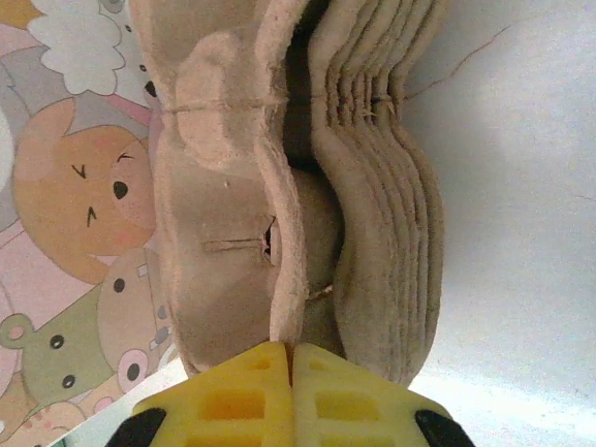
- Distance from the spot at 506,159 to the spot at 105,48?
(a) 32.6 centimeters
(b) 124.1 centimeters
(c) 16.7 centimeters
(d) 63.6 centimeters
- (c)
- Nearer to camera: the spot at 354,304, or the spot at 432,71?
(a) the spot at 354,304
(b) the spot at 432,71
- (a)
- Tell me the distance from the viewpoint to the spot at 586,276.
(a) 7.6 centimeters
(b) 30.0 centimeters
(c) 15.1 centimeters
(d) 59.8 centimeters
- (c)
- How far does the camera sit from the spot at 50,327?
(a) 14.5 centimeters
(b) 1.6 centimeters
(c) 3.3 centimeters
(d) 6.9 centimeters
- (a)
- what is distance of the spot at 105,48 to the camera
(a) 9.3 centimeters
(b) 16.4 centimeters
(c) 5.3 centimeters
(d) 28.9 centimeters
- (b)
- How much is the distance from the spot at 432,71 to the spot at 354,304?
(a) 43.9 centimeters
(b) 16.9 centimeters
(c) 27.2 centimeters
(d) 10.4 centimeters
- (d)
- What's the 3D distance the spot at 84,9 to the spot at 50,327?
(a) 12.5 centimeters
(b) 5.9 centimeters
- (a)
